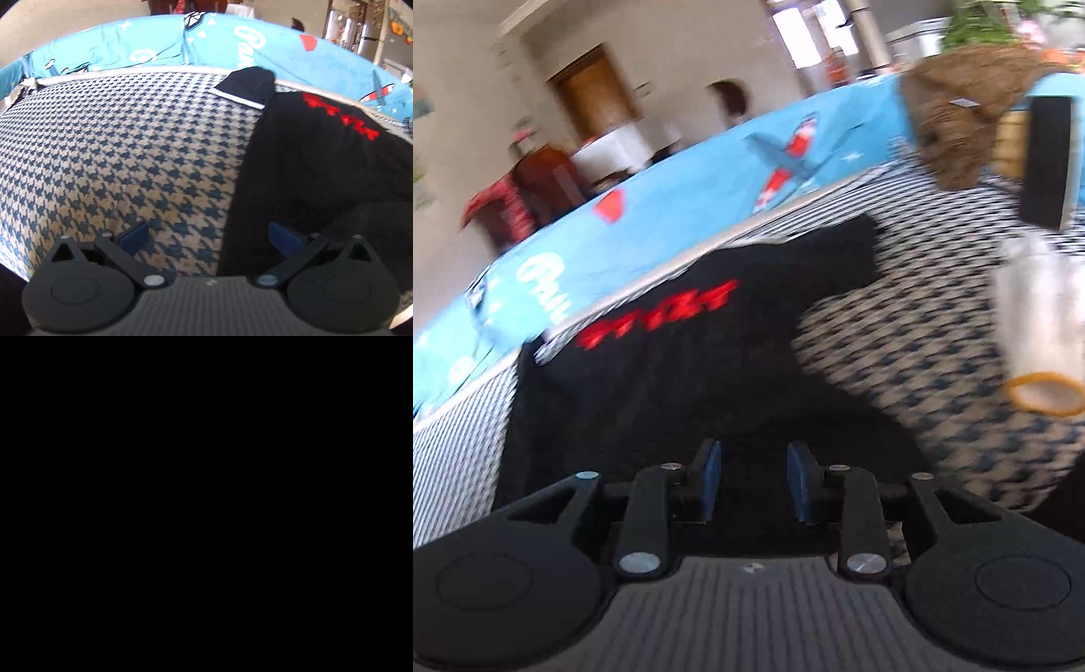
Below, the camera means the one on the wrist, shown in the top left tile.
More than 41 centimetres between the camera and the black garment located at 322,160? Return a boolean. False
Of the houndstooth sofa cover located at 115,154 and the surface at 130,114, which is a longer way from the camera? Looks like the surface at 130,114.
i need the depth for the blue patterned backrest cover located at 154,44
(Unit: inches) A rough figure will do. Roughly 16 inches.
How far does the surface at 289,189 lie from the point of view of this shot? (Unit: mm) It's roughly 191 millimetres from the lens.
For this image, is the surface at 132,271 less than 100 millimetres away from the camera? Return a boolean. True
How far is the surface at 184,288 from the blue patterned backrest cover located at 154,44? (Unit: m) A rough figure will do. Approximately 0.56 metres.
